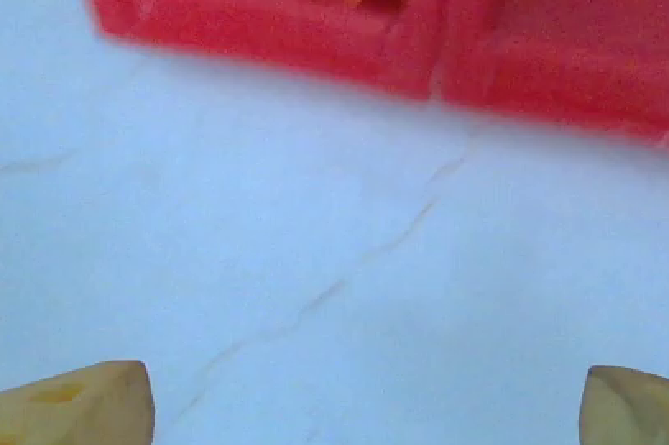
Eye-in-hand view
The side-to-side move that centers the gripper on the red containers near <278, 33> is 2.8 cm to the left.
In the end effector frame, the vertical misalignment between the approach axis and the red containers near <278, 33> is 1.8 cm up.
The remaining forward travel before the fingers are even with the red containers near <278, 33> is 13.0 cm.
